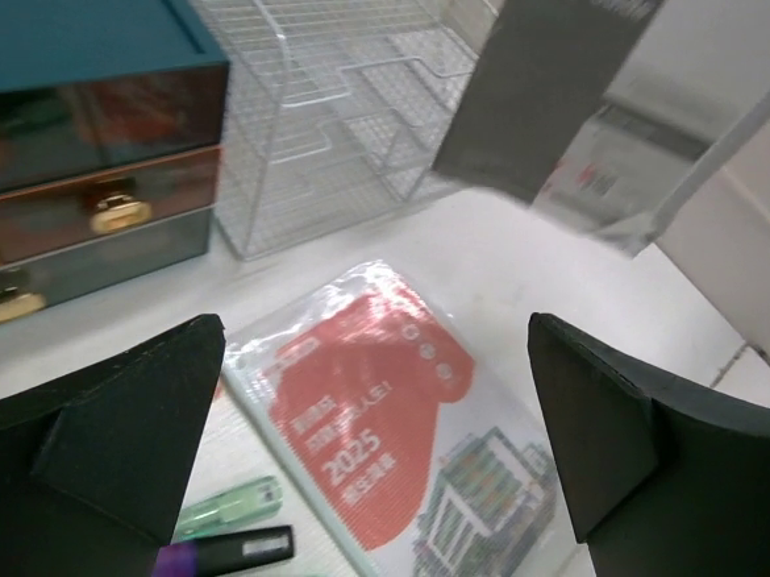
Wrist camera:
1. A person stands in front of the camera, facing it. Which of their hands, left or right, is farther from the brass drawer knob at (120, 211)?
Left
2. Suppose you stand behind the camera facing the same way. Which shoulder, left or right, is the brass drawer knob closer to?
Left
